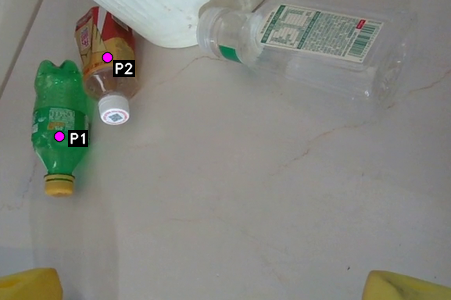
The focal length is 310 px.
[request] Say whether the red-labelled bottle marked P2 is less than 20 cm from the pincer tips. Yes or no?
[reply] no
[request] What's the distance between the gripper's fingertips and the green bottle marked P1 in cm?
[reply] about 30.6 cm
